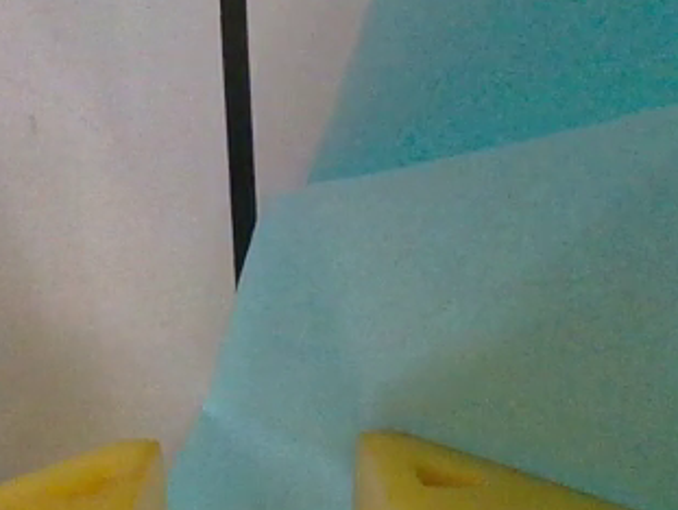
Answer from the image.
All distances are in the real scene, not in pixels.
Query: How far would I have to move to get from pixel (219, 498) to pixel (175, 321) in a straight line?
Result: 2.4 cm.
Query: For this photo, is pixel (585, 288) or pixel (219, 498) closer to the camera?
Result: Pixel (585, 288).
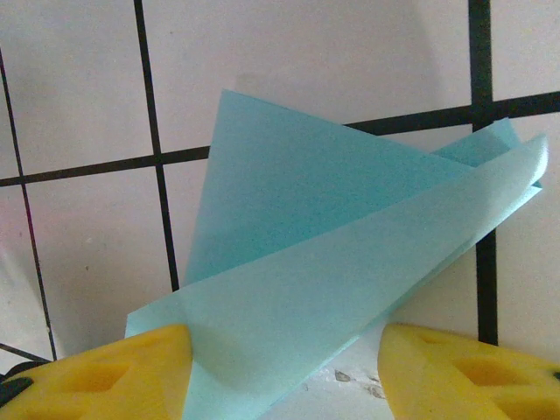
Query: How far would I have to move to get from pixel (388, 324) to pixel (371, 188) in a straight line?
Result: 3.6 cm.
